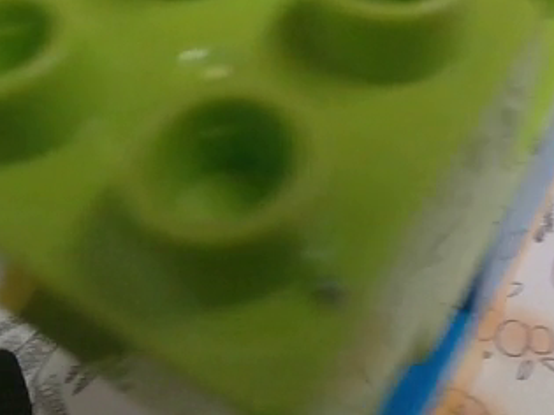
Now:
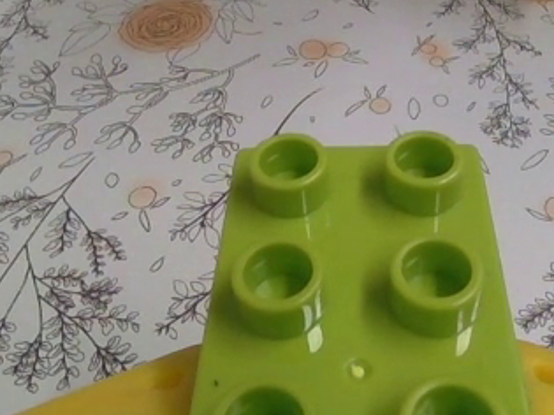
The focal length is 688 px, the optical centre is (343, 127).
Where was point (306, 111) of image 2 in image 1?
out of view
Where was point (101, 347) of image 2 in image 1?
hidden
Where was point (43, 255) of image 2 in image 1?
hidden
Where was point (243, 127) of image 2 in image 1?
out of view
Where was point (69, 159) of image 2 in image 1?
out of view
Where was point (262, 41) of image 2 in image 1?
out of view
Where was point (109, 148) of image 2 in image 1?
out of view
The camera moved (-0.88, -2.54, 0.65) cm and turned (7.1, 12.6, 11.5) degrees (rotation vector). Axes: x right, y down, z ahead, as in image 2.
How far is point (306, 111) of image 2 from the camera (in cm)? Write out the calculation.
Same point in image 1: out of view, so can't triangulate
Depth by eye ≈ 25.0 cm
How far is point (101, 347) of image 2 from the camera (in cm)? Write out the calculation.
Same point in image 1: hidden, so can't triangulate
Depth by eye ≈ 18.2 cm
